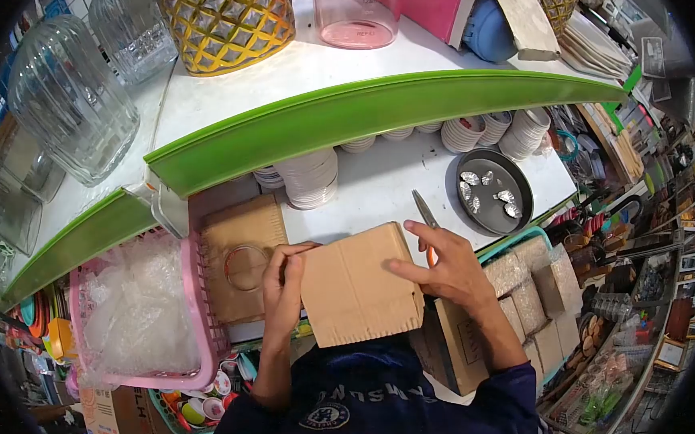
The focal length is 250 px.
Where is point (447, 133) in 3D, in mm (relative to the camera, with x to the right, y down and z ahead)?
(230, -189, 505)

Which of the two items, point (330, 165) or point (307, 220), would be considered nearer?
point (330, 165)

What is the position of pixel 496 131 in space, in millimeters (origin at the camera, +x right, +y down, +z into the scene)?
(355, -200, 483)

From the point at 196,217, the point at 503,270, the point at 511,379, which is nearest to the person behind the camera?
the point at 511,379

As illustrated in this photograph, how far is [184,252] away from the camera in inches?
11.95

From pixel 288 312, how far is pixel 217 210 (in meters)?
0.268

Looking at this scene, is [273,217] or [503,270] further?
[503,270]

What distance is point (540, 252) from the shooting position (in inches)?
20.47

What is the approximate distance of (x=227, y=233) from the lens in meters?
0.405

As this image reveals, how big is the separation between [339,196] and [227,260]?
24.9 cm

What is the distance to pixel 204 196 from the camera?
17.37 inches

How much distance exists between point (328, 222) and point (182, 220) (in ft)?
1.132

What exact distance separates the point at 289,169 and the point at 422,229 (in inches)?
9.16

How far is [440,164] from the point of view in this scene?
531 mm

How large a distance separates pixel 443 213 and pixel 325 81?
0.420m

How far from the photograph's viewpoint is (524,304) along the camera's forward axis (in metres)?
0.470

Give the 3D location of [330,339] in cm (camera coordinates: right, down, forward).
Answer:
(-2.0, 14.8, 26.9)

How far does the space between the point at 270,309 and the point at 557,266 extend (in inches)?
24.45

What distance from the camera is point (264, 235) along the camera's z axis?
1.330ft

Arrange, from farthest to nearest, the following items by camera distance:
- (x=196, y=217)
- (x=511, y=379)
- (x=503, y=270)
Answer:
(x=503, y=270), (x=196, y=217), (x=511, y=379)

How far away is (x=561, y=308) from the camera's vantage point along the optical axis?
0.401 m

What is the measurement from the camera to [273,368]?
0.293 m
